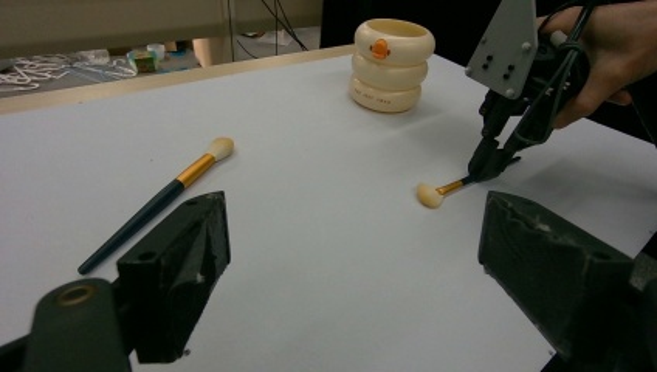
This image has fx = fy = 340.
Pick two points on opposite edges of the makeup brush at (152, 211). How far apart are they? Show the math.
Actual size ≈ 17.3 cm
Opposite edges: (86, 273), (230, 139)
Apparent size = √((230 − 86)² + (273 − 139)²) = 197 px
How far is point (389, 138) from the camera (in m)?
0.410
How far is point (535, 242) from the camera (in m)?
0.079
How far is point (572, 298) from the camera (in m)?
0.070
